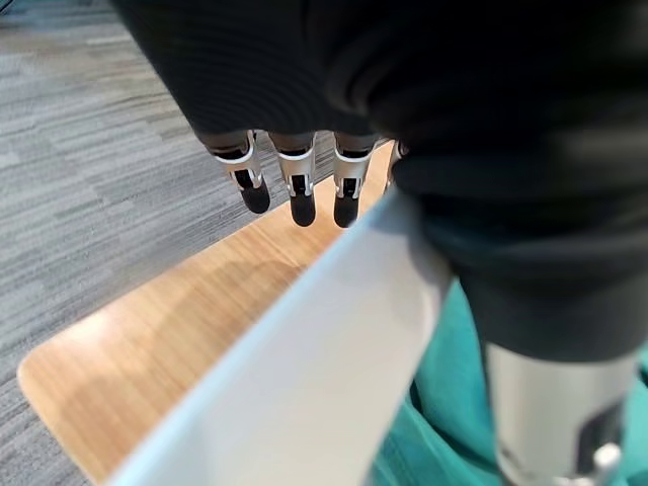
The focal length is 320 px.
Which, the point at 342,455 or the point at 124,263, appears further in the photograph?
the point at 124,263

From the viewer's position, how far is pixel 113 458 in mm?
165

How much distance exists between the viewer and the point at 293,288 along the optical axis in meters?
0.068

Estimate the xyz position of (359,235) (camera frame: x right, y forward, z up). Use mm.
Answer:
(6, 71, 6)

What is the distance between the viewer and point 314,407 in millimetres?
61

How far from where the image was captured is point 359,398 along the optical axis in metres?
0.064

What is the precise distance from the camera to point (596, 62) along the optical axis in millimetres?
44

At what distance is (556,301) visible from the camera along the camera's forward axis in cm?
6.0

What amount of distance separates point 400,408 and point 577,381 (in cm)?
9.2

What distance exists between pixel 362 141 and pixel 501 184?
2.82 inches

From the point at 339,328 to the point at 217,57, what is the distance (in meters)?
0.059

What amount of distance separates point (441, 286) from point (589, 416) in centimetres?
4.1

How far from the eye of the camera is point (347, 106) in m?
0.066

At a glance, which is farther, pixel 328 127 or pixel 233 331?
pixel 233 331

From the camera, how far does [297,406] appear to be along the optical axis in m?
0.060

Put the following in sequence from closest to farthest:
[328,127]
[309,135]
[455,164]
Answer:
[455,164], [328,127], [309,135]

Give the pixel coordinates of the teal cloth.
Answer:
[435, 426]

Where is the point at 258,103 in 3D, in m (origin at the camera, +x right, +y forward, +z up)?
(-0.017, 0.073, 0.036)
